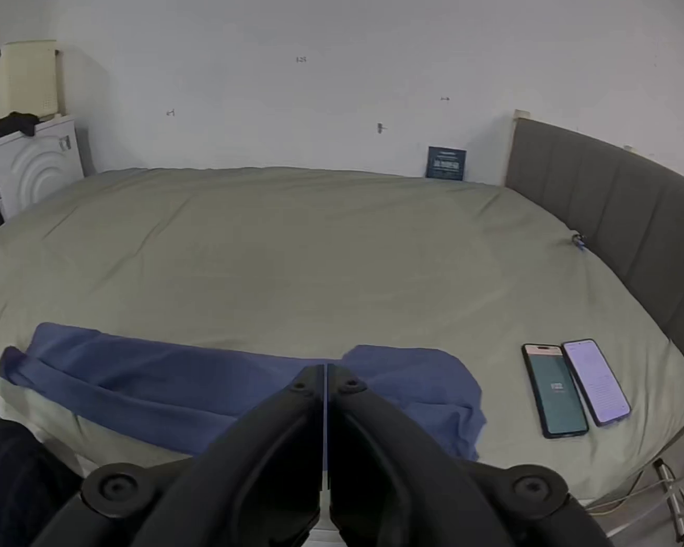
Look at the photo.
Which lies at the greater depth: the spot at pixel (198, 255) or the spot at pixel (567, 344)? spot at pixel (198, 255)
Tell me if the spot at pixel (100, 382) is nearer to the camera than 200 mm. no
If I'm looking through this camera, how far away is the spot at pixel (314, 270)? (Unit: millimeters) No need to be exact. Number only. 552
